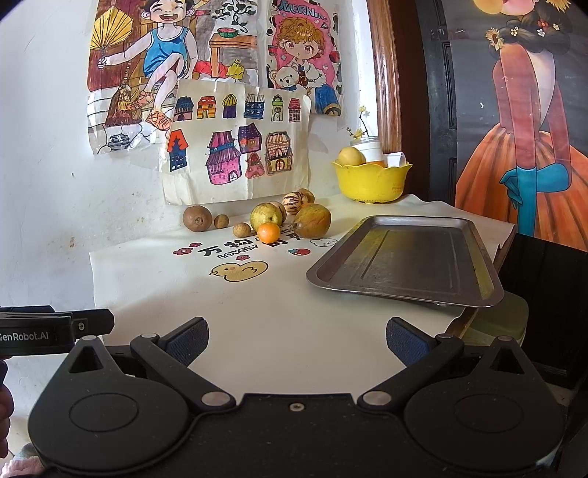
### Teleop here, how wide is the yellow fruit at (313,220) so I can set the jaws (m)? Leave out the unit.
0.056

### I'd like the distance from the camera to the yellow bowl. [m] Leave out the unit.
0.621

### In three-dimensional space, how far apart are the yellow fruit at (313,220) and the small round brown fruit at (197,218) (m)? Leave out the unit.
0.214

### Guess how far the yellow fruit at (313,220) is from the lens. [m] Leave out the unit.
0.402

